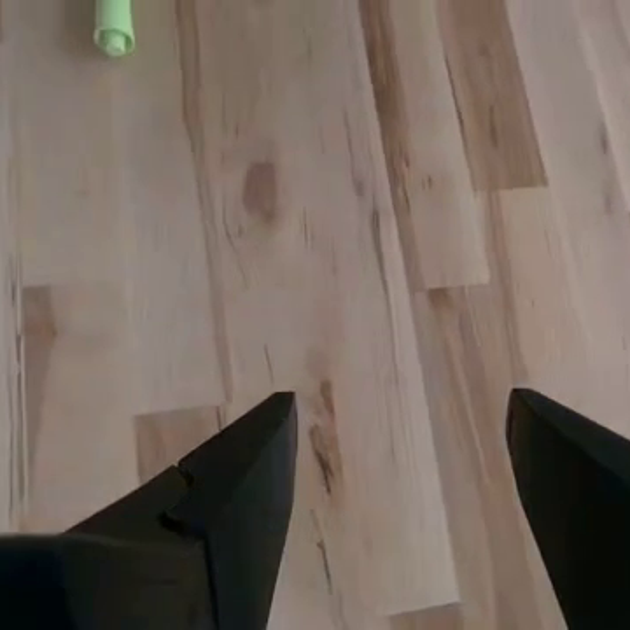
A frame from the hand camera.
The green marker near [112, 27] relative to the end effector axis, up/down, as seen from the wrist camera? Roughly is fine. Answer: Around 91 mm up, I think.
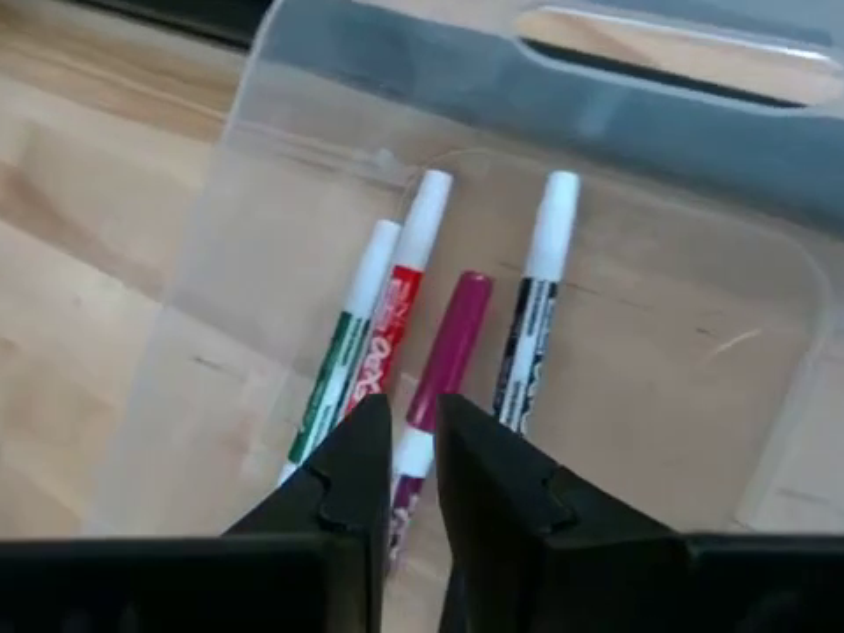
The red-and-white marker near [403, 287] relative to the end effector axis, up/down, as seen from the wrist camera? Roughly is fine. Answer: Around 5 mm up, I think.
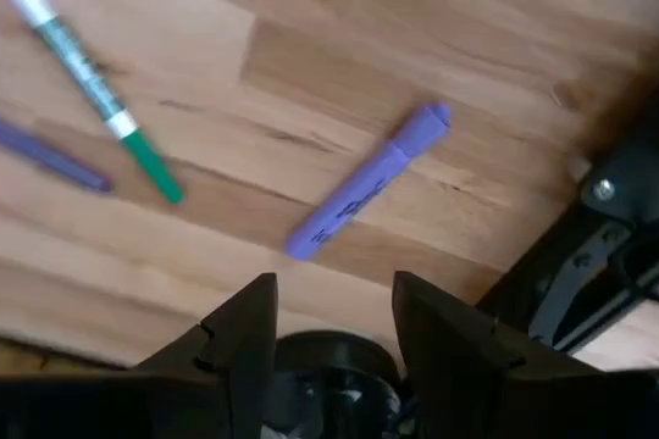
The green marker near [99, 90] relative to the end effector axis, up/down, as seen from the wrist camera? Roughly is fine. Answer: Around 47 mm up, I think.
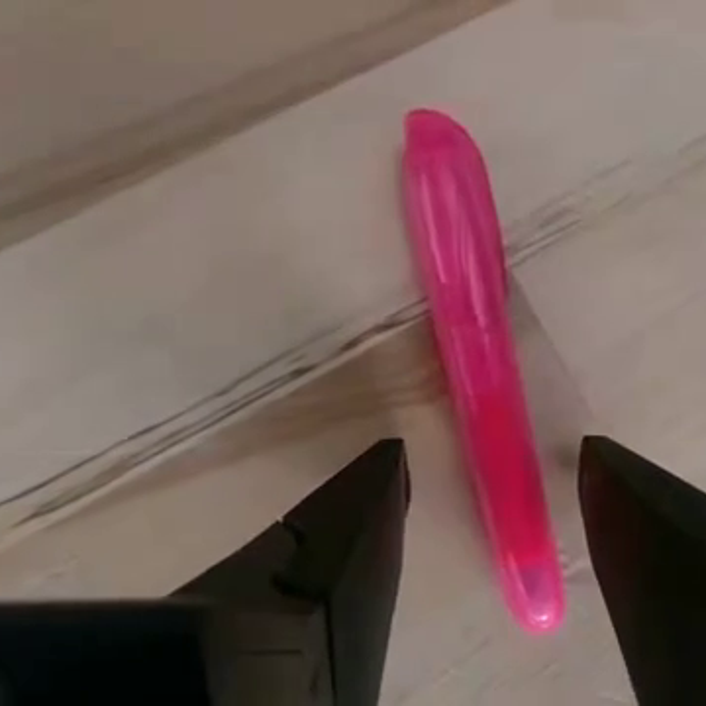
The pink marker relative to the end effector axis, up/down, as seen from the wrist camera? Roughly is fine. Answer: Around 23 mm up, I think.
